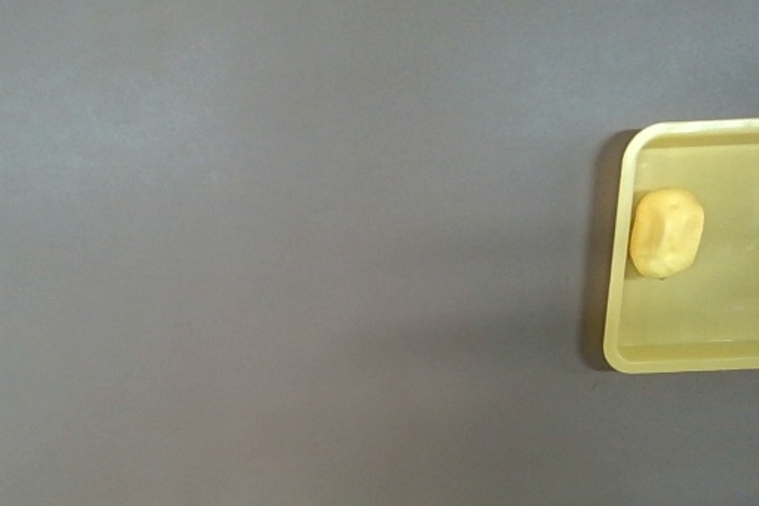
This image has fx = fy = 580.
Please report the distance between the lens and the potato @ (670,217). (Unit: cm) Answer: 57.7 cm
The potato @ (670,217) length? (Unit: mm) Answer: 91 mm
